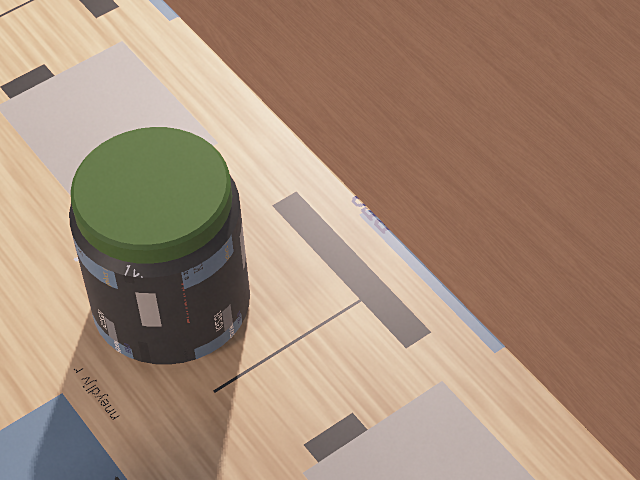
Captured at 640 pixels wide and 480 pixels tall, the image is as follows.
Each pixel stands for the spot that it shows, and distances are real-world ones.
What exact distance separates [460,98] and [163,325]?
1.424 metres

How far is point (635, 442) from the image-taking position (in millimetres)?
1851

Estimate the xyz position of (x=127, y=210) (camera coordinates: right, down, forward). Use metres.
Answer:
(-0.097, -0.015, 0.790)

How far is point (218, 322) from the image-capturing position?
84.0 centimetres

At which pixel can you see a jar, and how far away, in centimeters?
[160,244], 77.7 centimeters

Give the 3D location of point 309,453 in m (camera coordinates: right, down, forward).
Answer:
(-0.006, 0.112, 0.822)

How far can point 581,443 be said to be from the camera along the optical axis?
0.821 metres

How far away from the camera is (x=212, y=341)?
0.849 m

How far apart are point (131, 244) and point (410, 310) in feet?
0.588

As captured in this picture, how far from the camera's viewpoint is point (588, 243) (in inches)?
80.07

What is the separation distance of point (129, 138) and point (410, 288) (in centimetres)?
18.4

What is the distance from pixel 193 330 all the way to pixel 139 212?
0.260 ft

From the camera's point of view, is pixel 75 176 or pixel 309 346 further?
pixel 309 346

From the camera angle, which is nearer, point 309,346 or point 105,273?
point 105,273

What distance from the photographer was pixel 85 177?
2.639 feet

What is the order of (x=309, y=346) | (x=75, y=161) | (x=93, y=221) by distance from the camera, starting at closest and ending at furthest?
(x=93, y=221)
(x=309, y=346)
(x=75, y=161)

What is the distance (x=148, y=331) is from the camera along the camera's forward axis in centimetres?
82.7

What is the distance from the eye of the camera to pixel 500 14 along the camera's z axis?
229.7 cm
